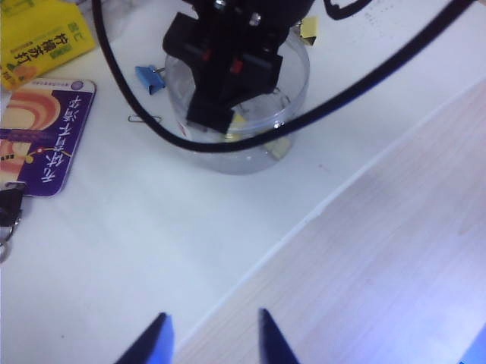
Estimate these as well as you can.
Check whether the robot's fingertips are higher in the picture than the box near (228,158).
no
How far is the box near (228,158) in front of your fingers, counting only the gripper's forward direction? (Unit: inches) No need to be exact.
7 inches
